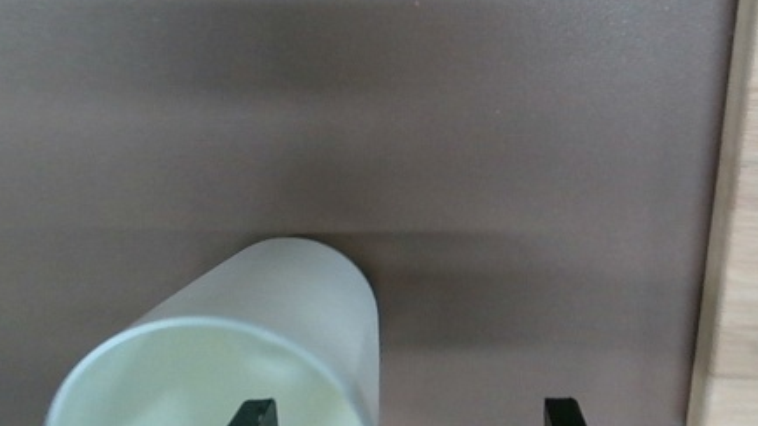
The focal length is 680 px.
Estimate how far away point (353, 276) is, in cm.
21.4
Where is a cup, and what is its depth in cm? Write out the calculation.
Location: (278, 325)
Edge pixels: (48, 416), (376, 416)
Apparent size = 376 - 48 = 328 px
Actual size ≈ 7.1 cm
Distance = focal length * actual size / apparent size = 680 * 7.1 / 328 = 14.7 cm
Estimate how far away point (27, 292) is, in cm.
22.9
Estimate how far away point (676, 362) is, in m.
0.231
